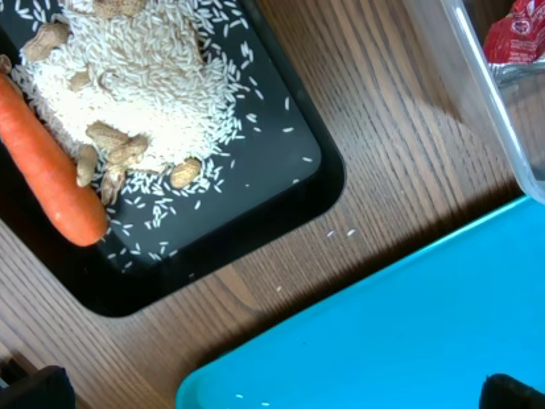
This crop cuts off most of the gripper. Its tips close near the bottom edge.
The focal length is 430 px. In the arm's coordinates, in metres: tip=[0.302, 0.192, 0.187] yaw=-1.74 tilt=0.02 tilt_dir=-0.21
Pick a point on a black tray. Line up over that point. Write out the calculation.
Black tray: pixel (280, 189)
Going straight down, the gripper lands at: (276, 161)
Error right in the picture ≈ 0.003 m
Error up in the picture ≈ -0.019 m
Picture right, in the arm's axes = (cos(yaw), sin(yaw)) = (cos(-1.74), sin(-1.74)) = (-0.168, -0.986)
Picture up, in the arm's axes = (-sin(yaw), cos(yaw)) = (0.986, -0.168)
Move = error right × picture right + error up × picture up = 0.003 × (-0.168, -0.986) + (-0.019) × (0.986, -0.168) = (-0.019, 0.000) m
Target = tip + move = (0.302, 0.192) + (-0.019, 0.000) = (0.283, 0.192) m
Distance to move = √((-0.019)² + 0.000²) = 0.019 m
Already lined up (within 0.02 m)? 0.019 < 0.02, so yes
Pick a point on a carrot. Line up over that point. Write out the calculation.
Carrot: pixel (71, 205)
Going straight down, the gripper lands at: (276, 161)
Error right in the picture ≈ -0.122 m
Error up in the picture ≈ -0.021 m
Picture right, in the arm's axes = (cos(yaw), sin(yaw)) = (cos(-1.74), sin(-1.74)) = (-0.168, -0.986)
Picture up, in the arm's axes = (-sin(yaw), cos(yaw)) = (0.986, -0.168)
Move = error right × picture right + error up × picture up = -0.122 × (-0.168, -0.986) + (-0.021) × (0.986, -0.168) = (0.000, 0.124) m
Target = tip + move = (0.302, 0.192) + (0.000, 0.124) = (0.302, 0.316) m
Distance to move = √(0.000² + 0.124²) = 0.124 m
Already lined up (within 0.02 m)? 0.124 ≥ 0.02, so no
